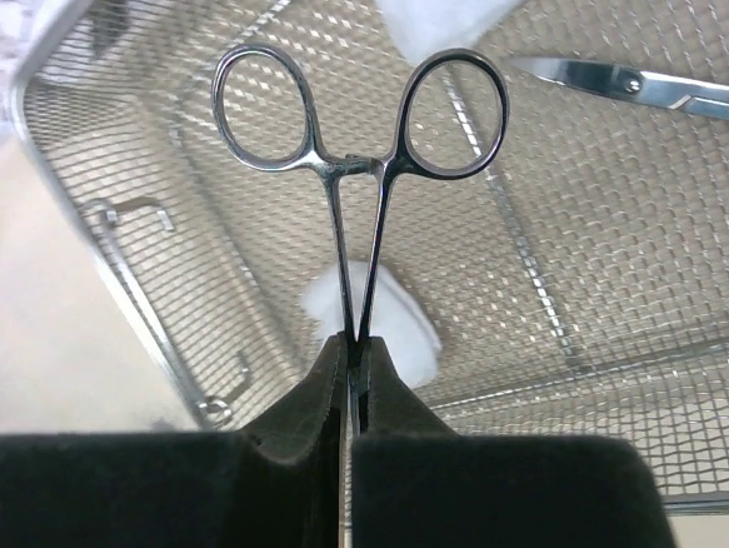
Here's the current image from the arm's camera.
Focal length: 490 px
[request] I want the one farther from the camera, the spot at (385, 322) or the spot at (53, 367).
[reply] For the spot at (385, 322) versus the spot at (53, 367), the deeper object is the spot at (53, 367).
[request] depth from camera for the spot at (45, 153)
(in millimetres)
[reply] From the lens, the spot at (45, 153) is about 231 mm away.
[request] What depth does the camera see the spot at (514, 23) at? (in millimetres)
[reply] In camera coordinates, the spot at (514, 23) has a depth of 183 mm.
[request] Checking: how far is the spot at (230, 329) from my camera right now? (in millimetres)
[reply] From where the picture was taken, the spot at (230, 329) is about 281 mm away.
